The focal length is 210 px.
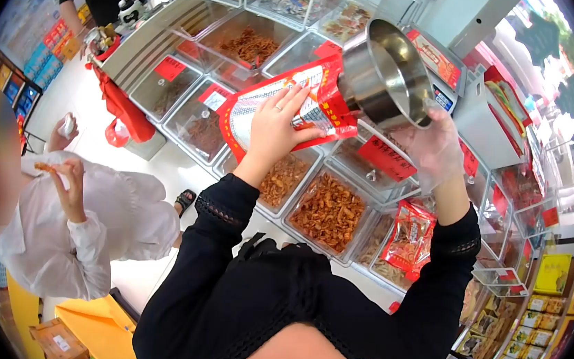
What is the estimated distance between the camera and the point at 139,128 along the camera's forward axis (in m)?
0.925

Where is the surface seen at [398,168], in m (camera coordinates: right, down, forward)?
(0.310, -0.029, 0.536)

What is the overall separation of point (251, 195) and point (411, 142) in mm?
273

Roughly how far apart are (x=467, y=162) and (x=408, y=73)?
0.594 meters

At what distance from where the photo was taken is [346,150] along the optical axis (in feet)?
2.649

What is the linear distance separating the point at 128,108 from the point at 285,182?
33.21 inches

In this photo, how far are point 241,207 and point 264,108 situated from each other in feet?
0.547

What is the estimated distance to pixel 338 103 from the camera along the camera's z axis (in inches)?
11.06

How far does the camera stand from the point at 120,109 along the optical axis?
780mm

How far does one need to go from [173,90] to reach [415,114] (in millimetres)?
1113

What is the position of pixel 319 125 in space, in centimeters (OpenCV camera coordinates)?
(5.1, -8.5, 32.7)

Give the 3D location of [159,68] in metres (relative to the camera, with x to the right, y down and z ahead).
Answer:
(-0.596, -0.513, 0.767)

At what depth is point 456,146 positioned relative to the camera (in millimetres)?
217

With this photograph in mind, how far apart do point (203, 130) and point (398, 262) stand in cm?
96.9

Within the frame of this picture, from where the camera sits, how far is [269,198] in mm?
852

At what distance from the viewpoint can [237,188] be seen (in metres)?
0.336

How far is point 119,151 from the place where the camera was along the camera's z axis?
983mm

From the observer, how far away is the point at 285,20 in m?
0.645
